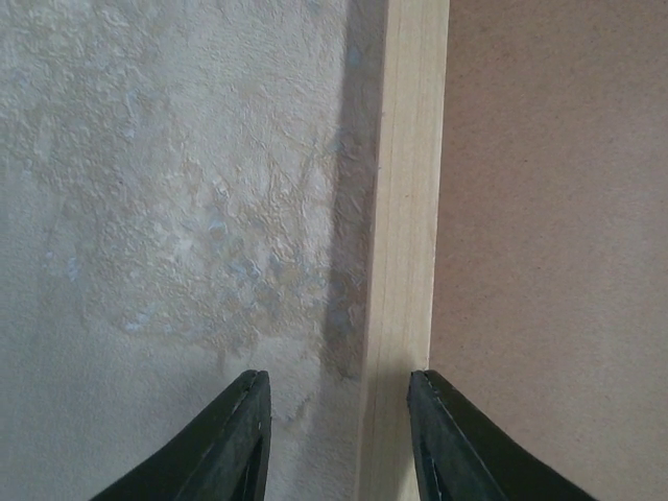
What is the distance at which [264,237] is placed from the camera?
114 millimetres

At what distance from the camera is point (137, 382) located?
0.11 metres

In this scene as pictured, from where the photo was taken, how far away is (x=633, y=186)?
0.10 meters

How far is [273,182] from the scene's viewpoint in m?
0.12

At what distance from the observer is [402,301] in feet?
0.32

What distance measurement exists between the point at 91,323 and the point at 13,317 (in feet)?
0.08

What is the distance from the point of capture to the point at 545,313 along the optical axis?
0.341ft

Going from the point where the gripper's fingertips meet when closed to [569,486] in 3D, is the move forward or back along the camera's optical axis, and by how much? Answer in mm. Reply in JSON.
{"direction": "back", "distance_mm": 46}

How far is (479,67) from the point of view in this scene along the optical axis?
0.11m

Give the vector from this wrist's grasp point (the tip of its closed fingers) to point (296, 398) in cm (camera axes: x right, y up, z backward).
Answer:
(-1.2, -0.7, -1.7)

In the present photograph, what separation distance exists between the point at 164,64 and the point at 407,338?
0.10m

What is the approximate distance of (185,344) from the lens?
11.4 centimetres

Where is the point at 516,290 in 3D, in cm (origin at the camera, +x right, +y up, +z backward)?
(4.7, -1.0, -10.5)

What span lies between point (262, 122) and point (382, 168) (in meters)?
0.04

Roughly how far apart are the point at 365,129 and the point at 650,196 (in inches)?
3.00

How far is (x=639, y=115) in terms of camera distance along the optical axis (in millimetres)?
105

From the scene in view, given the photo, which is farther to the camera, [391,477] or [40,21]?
[40,21]

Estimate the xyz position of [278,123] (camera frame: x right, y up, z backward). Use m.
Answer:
(-0.016, 0.036, -0.115)

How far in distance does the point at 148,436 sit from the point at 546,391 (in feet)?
0.35

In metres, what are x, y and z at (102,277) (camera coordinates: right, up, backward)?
(-0.067, -0.007, -0.116)

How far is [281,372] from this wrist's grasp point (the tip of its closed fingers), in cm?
2.4

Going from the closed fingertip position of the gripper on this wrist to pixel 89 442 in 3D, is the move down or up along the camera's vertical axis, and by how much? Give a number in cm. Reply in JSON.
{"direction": "down", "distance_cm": 2.0}

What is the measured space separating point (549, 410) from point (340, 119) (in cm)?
9.5
